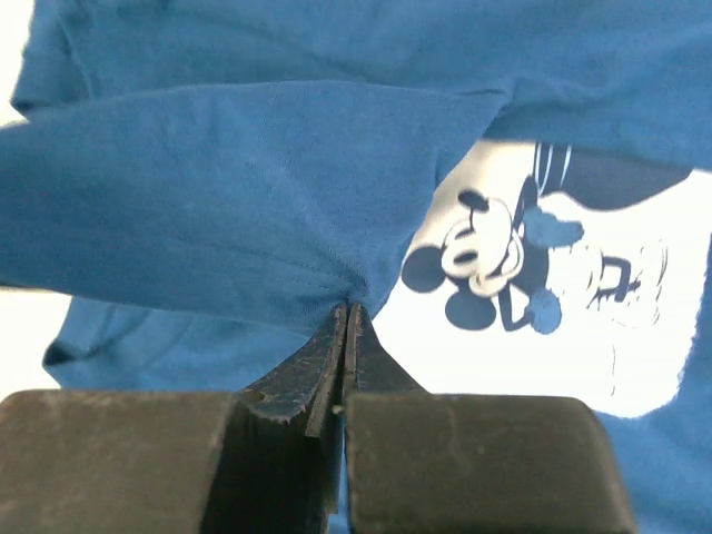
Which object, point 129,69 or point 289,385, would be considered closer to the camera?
point 289,385

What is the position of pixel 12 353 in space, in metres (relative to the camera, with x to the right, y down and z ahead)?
(-0.214, 0.054, 0.263)

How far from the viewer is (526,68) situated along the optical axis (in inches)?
7.85

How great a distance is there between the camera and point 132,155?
0.15 metres

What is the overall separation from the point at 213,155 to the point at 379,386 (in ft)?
0.34

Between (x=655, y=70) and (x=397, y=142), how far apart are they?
0.14m

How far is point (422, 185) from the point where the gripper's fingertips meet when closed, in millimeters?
54

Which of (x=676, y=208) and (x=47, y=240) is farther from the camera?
(x=676, y=208)

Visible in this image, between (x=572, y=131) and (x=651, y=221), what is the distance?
0.203ft

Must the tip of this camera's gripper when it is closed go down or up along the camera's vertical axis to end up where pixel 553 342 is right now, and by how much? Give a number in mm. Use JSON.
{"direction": "down", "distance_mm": 24}

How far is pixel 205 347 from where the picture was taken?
0.812ft

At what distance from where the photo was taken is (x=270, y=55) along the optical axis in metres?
0.21

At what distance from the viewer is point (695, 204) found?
8.46 inches

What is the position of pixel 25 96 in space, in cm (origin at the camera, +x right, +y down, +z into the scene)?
(-17.0, -8.4, 21.6)

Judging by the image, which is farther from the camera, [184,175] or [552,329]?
[552,329]

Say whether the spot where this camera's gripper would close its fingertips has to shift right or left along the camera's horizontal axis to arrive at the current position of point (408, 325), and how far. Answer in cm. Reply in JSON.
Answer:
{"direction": "right", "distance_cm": 2.9}

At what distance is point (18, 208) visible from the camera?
6.01 inches

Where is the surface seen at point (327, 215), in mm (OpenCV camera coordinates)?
(-13, -17, 147)

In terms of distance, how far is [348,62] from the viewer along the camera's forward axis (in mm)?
206

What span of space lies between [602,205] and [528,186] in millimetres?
38

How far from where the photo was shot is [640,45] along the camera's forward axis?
0.20 metres

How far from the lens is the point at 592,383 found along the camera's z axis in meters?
0.24

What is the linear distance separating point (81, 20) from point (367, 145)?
17.1 cm

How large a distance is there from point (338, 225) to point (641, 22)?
17.2cm

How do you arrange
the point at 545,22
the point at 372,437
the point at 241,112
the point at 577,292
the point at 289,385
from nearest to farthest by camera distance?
the point at 372,437
the point at 289,385
the point at 241,112
the point at 545,22
the point at 577,292

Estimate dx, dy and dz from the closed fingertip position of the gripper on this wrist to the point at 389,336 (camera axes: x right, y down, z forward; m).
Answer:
(0.019, 0.021, 0.092)

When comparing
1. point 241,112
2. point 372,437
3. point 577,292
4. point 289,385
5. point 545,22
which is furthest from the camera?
point 577,292
